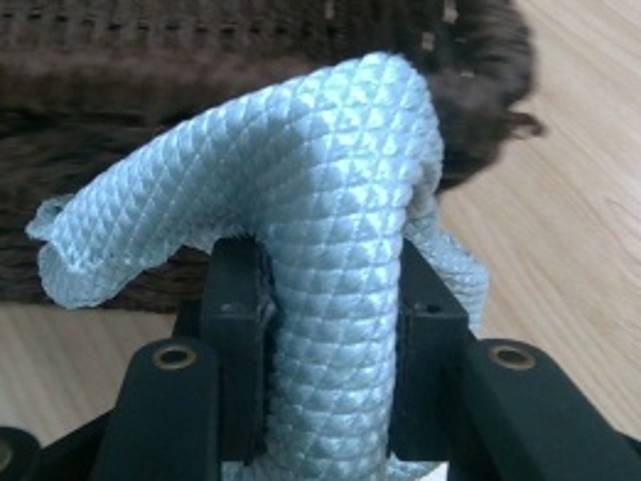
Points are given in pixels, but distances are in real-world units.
point (38, 322)–point (254, 146) distance = 14.1 cm
less depth (point (94, 15) vs point (254, 146)) = point (254, 146)
depth of point (40, 209) = 9.9 cm
point (38, 322) depth estimate = 17.5 cm
